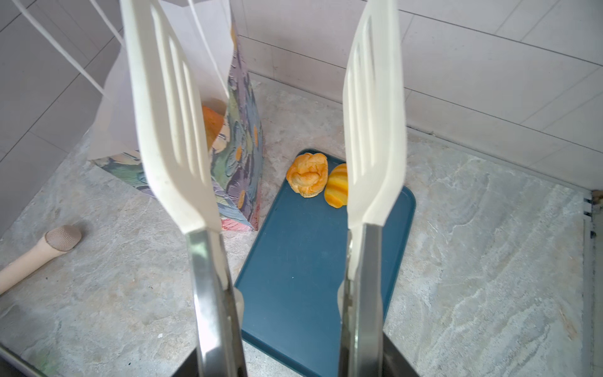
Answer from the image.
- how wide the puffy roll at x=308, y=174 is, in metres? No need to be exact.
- ~0.08m
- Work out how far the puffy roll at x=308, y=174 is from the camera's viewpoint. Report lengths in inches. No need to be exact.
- ~16in
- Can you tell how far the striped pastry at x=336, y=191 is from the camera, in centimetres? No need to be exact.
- ~41cm
